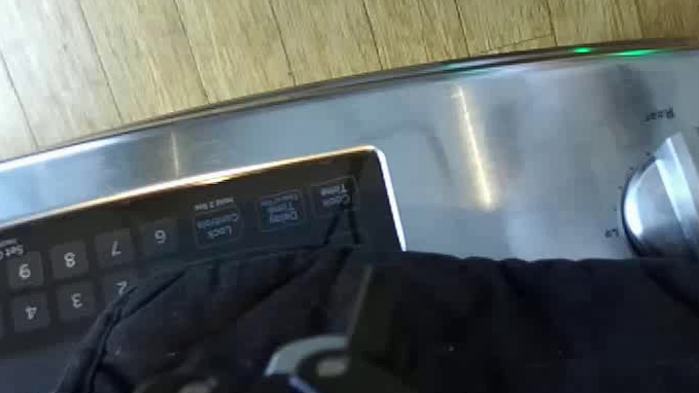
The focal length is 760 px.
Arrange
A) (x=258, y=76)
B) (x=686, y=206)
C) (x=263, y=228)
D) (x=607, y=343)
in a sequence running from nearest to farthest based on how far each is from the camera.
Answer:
1. (x=607, y=343)
2. (x=686, y=206)
3. (x=263, y=228)
4. (x=258, y=76)

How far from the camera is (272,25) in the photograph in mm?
1146

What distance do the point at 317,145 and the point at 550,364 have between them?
14.0cm

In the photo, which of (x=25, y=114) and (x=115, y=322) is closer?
(x=115, y=322)

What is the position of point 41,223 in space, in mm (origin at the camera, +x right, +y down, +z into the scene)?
(-123, 11, 328)

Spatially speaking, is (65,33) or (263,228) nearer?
(263,228)

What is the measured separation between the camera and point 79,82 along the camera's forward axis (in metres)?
1.197

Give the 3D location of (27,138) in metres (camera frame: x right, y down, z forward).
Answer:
(-0.474, -0.086, 1.221)

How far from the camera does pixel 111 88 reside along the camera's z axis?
1.191m

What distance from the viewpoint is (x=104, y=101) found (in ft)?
3.925

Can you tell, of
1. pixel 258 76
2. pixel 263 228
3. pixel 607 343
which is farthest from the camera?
pixel 258 76

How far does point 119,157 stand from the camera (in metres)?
0.328

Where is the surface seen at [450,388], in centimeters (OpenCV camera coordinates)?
(3.0, 5.7, 22.1)

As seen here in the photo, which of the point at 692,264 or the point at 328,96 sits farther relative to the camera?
the point at 328,96

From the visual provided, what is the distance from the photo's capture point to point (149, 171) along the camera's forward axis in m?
0.325

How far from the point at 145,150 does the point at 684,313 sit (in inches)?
8.68

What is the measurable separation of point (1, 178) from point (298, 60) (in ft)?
2.759

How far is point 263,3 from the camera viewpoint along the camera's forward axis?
1142mm

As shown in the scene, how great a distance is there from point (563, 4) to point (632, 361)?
3.185 feet

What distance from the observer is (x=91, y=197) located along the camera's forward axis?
1.072ft

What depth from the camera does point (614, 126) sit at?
0.971 feet

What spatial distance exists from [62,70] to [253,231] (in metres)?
0.981

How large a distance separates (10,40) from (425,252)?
109.0 centimetres
